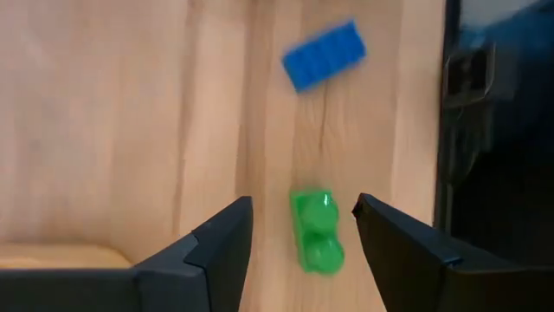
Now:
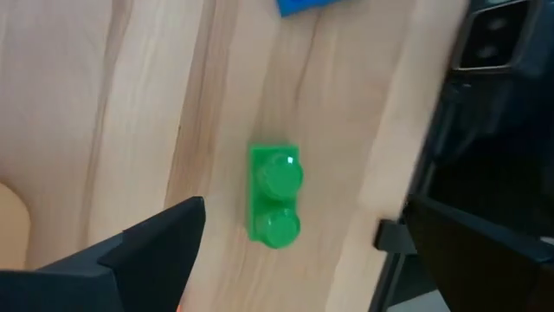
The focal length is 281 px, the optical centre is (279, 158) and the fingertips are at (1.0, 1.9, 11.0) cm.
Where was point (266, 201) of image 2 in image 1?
[312, 236]
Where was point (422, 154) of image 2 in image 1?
[438, 178]
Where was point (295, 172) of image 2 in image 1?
[332, 210]
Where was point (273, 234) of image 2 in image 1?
[323, 262]
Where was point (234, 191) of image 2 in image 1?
[285, 234]
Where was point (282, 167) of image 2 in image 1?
[320, 206]
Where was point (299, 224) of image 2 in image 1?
[342, 252]
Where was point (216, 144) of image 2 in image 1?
[265, 198]
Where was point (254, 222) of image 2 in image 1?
[305, 256]
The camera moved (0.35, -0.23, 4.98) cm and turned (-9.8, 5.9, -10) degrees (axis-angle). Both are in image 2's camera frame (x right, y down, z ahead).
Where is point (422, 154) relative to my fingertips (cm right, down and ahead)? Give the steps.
Same point in image 1: (438, 178)
Lens distortion: small
Without the rotation = (438, 178) rotated by (9.8, -5.9, 10) degrees = (400, 154)
Shift in x = 400 - 422 = -22 px
Pixels from centre = 400 - 279 = 121 px
Depth = (focal length * move right - pixels from centre * move ahead) / shift = (281 * 0.35 - 121 * 4.98) / (-22) = (98.35 - 602.58) / (-22) = -504.23 / (-22) = 22.9 cm
Right of the camera = (x - centre x) * depth / focal length = (422 - 279) * 22.9 / 281 = 11.7 cm
Down from the camera = (y - centre y) * depth / focal length = (154 - 158) * 22.9 / 281 = -0.3 cm
From the fingertips = (right, down, depth) - fingertips = (11.7, -0.3, 22.9) - (1.0, 1.9, 11.0) = (10.7, -2.2, 11.9) cm
Between the fingers? no
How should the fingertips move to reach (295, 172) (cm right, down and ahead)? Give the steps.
Same point in image 1: (332, 210)
Lens distortion: small
Without the rotation = (332, 210) rotated by (9.8, -5.9, 10) degrees = (297, 167)
Shift in y = 167 - 172 = -5 px, too small to triangulate
Depth by eye: about 16.5 cm
Right of the camera = (x - centre x) * depth / focal length = (295 - 279) * 16.5 / 281 = 0.9 cm
Down from the camera = (y - centre y) * depth / focal length = (172 - 158) * 16.5 / 281 = 0.8 cm
From the fingertips = (right, down, depth) - fingertips = (0.9, 0.8, 16.5) - (1.0, 1.9, 11.0) = (-0.1, -1.1, 5.5) cm
Between the fingers? no
